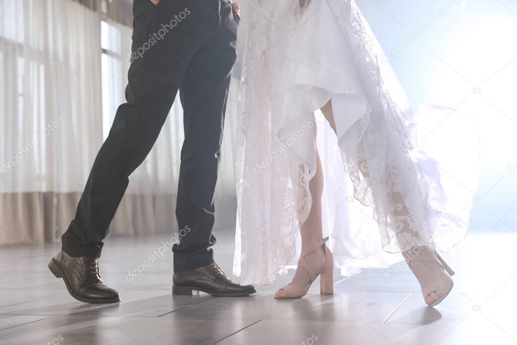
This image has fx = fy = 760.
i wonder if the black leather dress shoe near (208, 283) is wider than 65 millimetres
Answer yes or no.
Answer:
Yes
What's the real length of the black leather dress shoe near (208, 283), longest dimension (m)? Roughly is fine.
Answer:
About 0.27 metres
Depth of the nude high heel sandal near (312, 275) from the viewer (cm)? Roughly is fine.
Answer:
About 235 centimetres
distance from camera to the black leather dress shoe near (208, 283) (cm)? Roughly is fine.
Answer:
About 240 centimetres
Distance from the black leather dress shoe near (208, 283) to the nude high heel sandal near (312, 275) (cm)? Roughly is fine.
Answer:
About 33 centimetres
